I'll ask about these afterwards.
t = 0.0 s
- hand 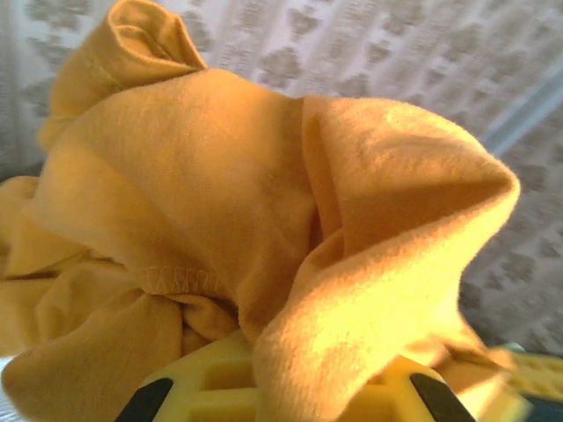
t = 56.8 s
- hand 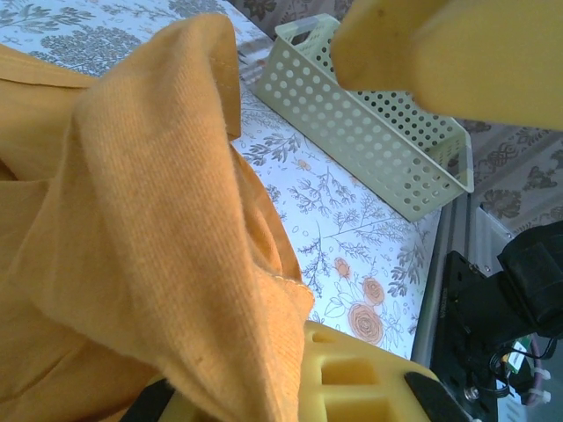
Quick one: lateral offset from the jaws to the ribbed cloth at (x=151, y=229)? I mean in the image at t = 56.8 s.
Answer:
left 2.1cm
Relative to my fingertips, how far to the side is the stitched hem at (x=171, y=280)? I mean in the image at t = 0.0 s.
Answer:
left 4.1cm
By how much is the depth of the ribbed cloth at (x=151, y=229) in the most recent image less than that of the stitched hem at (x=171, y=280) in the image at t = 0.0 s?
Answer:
6.9cm
